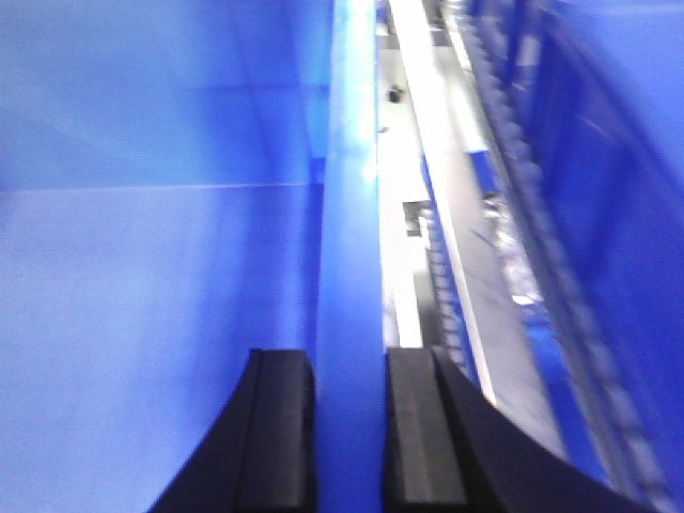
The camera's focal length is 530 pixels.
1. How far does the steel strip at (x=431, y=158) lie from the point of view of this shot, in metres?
0.525
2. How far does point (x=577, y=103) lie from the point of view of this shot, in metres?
0.378
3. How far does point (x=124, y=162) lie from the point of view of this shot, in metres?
0.321
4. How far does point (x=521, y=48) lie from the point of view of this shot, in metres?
0.509
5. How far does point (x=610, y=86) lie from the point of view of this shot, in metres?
0.326
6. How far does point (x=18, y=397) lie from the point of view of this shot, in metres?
0.290
